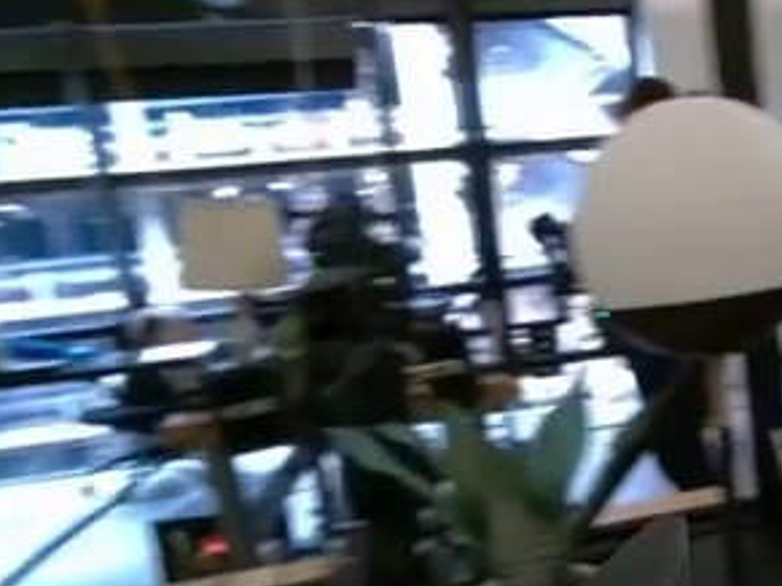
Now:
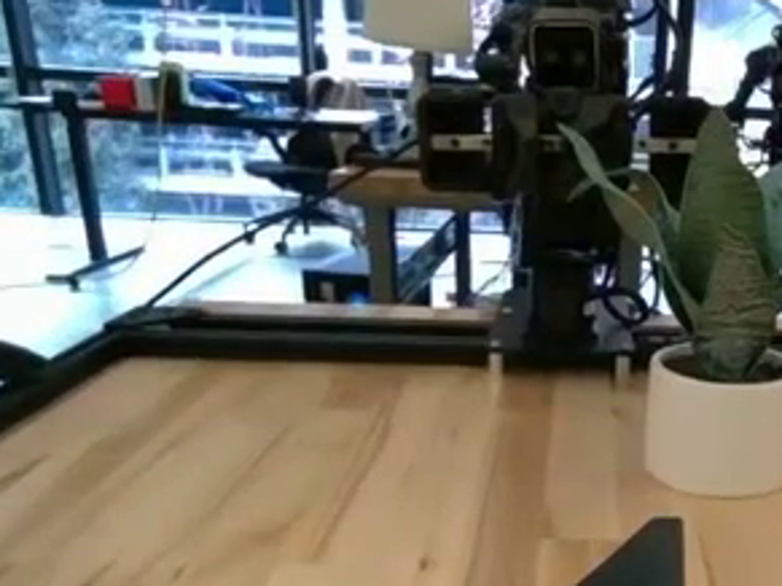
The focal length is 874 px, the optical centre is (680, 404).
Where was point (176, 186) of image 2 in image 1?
[0, 443]
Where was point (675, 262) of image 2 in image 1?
[476, 514]
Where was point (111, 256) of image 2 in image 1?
out of view
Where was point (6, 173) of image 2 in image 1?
out of view
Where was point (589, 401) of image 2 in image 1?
out of view
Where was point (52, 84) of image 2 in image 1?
out of view
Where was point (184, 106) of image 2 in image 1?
out of view
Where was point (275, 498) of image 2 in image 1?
out of view
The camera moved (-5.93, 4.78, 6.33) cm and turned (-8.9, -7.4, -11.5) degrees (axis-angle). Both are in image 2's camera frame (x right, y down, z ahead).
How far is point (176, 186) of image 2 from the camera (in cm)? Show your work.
Same point in image 1: (0, 443)
Lens distortion: too large to triangulate
Depth: about 392.0 cm
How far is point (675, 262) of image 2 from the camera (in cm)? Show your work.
Same point in image 1: (476, 514)
Lens distortion: small
Corrected for the turn = (476, 514) rotated by (8.9, 7.4, 11.5) degrees = (588, 347)
Shift in x = 588 - 675 = -87 px
Pixels from centre = 588 - 680 = -92 px
Depth = (focal length * move right - pixels from centre * move ahead) / shift = (874 * (-5.93) - (-92) * 6.33) / (-87) = (-5182.82 - (-582.36)) / (-87) = -4600.46 / (-87) = 52.9 cm
